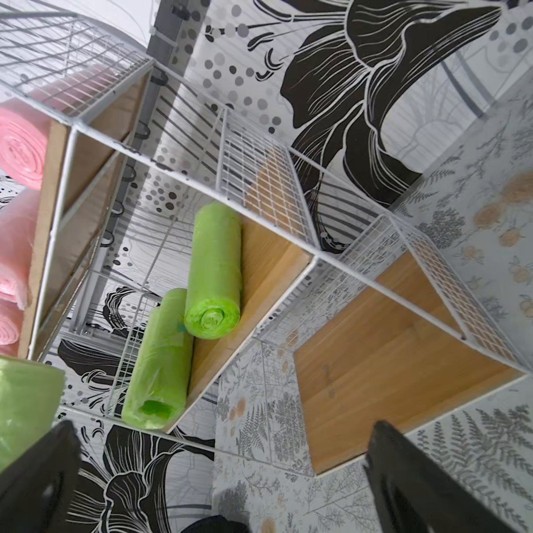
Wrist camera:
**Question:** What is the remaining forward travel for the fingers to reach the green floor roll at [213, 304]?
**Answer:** 14 cm along the approach axis.

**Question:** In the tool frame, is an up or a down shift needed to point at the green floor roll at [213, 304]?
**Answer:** Move down.

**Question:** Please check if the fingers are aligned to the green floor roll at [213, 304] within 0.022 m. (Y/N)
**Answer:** N.

